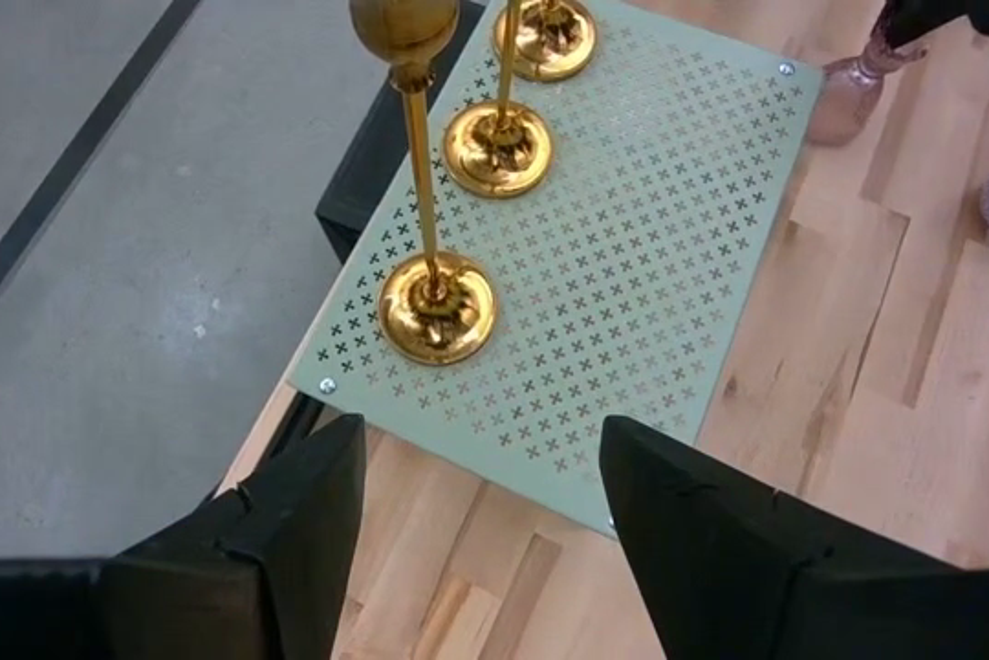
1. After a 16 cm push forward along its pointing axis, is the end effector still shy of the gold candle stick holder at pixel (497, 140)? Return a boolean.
true
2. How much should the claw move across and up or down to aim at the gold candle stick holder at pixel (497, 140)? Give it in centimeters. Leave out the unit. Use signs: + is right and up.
[2.8, 4.4]
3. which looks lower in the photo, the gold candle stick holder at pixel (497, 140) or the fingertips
the fingertips
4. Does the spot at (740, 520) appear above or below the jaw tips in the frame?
below
